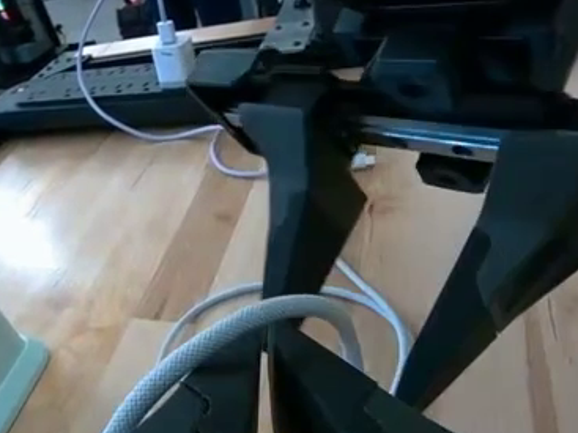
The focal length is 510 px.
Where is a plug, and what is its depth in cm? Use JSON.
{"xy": [172, 49], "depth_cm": 44.5}
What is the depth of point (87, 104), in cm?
50.1
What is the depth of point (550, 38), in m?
0.127
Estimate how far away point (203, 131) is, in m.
0.465
